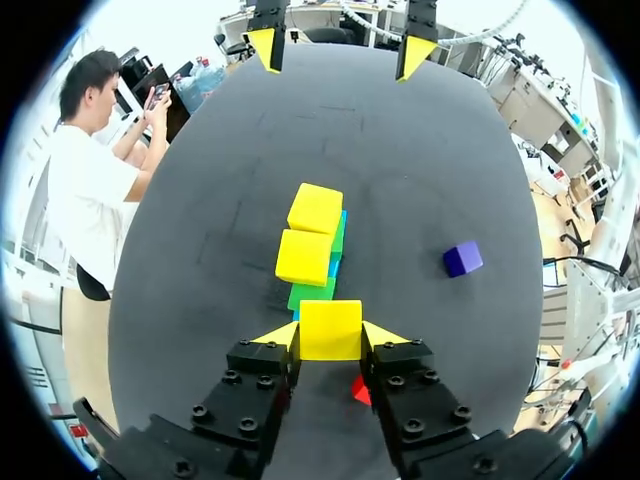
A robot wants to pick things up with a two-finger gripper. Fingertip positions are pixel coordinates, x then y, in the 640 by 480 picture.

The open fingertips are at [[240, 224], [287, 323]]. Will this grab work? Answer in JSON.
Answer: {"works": false, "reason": "slips"}

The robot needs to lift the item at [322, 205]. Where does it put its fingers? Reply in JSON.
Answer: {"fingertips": [[279, 237], [348, 251]]}

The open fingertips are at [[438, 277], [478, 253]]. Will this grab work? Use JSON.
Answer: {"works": true}

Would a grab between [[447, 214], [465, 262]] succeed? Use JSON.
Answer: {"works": false, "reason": "finger_hits_object"}

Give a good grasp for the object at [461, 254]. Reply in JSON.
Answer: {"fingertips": [[453, 243], [466, 278]]}

